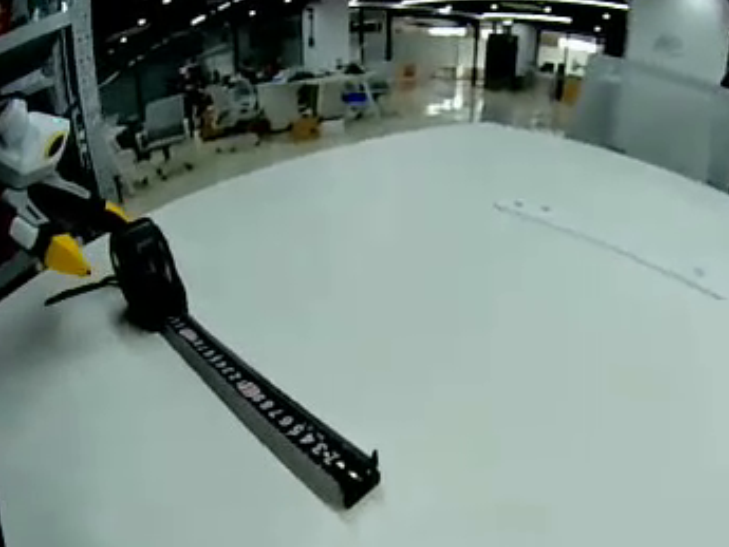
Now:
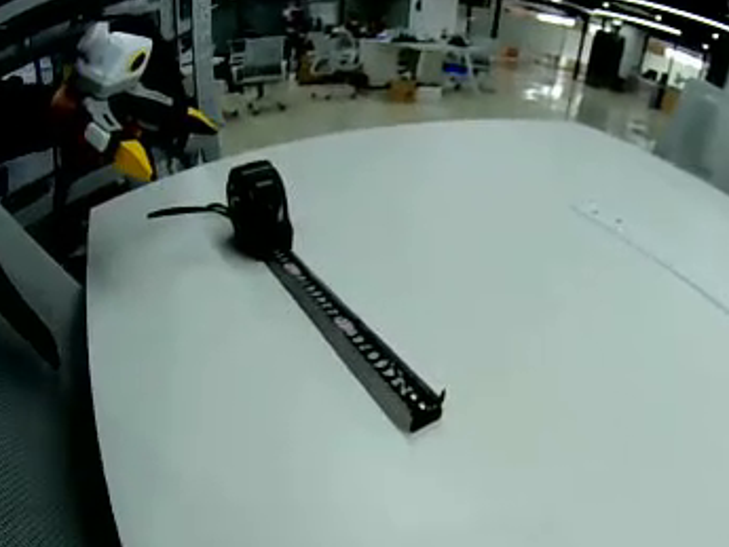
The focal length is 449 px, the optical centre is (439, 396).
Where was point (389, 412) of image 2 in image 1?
[317, 489]
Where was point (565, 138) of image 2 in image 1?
[475, 139]
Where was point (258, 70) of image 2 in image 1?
[161, 133]
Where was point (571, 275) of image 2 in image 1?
[502, 279]
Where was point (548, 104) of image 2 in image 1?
[451, 115]
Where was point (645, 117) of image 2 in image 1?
[548, 110]
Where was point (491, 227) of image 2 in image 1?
[404, 244]
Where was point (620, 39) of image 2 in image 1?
[512, 37]
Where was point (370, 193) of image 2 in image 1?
[269, 233]
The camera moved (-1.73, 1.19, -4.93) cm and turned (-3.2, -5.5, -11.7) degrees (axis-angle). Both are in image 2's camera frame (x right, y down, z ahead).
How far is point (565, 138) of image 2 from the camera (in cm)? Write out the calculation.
Match in image 1: (475, 139)
Lens distortion: too large to triangulate
Estimated depth ≈ 71.2 cm
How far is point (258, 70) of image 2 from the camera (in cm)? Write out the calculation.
Match in image 1: (161, 133)
Lens distortion: too large to triangulate
Estimated depth ≈ 329.8 cm
